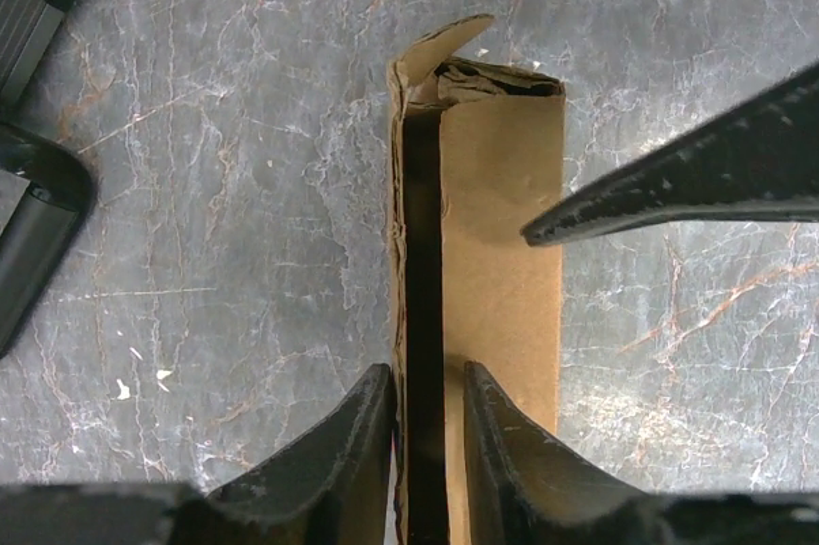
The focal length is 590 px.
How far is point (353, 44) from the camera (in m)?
0.262
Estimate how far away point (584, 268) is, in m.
0.268
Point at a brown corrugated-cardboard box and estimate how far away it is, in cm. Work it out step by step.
Position in the image: (478, 112)
Edges: (393, 320), (557, 319)
Apparent span = √((557 − 393)² + (320 − 319)²) = 164 px
Actual span ≈ 4.0 cm
Distance = focal length × actual span / apparent span = 590 × 4.0 / 164 = 14.4 cm
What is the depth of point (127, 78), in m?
0.276
